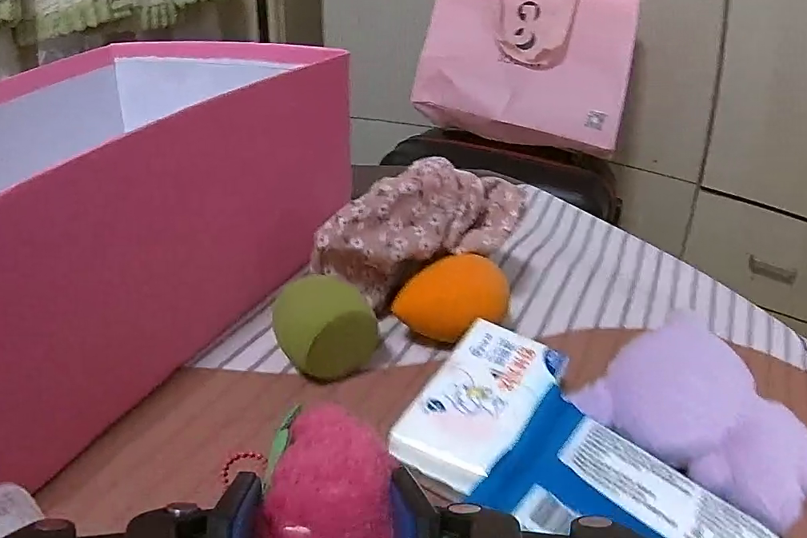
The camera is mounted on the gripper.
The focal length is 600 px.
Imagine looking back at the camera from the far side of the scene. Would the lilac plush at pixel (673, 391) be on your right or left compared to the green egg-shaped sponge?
Left.
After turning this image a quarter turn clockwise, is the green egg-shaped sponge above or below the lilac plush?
Above.
